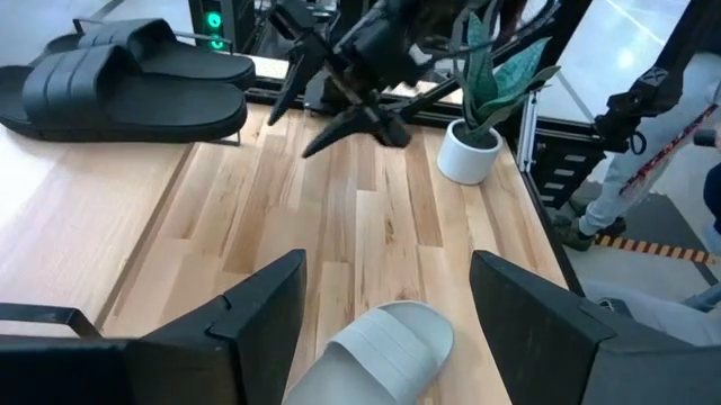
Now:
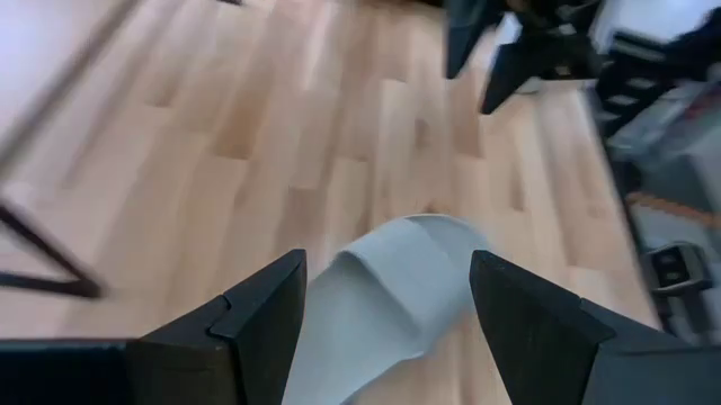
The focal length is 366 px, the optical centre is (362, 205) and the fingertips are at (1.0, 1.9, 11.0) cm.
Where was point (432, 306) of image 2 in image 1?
[403, 380]
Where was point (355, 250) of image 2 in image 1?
[340, 340]
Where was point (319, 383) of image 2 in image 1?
out of view
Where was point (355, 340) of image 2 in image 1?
out of view
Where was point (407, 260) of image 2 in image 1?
[380, 344]
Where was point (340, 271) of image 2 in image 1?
[330, 358]
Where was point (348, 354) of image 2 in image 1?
out of view
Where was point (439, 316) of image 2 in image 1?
[410, 388]
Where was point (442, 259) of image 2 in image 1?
[408, 340]
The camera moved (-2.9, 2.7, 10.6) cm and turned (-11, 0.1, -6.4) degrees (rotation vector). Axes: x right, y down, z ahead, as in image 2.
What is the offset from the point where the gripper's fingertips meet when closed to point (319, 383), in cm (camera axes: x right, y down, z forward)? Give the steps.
Match in image 1: out of view, so can't triangulate
Depth ≈ 25.9 cm
Right of the camera = (x - centre x) * depth / focal length = (319 - 362) * 25.9 / 366 = -3.0 cm
Down from the camera = (y - centre y) * depth / focal length = (383 - 205) * 25.9 / 366 = 12.6 cm
Offset = (right, down, depth) - fingertips = (-3.0, 12.6, 25.9) - (1.0, 1.9, 11.0) = (-4.0, 10.7, 14.9) cm
If I closed now, would that point be between the fingertips? no
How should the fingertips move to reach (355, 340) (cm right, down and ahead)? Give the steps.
Match in image 1: out of view, so can't triangulate
Depth ≈ 28.1 cm
Right of the camera = (x - centre x) * depth / focal length = (355 - 362) * 28.1 / 366 = -0.5 cm
Down from the camera = (y - centre y) * depth / focal length = (340 - 205) * 28.1 / 366 = 10.4 cm
Offset = (right, down, depth) - fingertips = (-0.5, 10.4, 28.1) - (1.0, 1.9, 11.0) = (-1.5, 8.5, 17.1) cm
If I closed now, would that point be between the fingertips? no
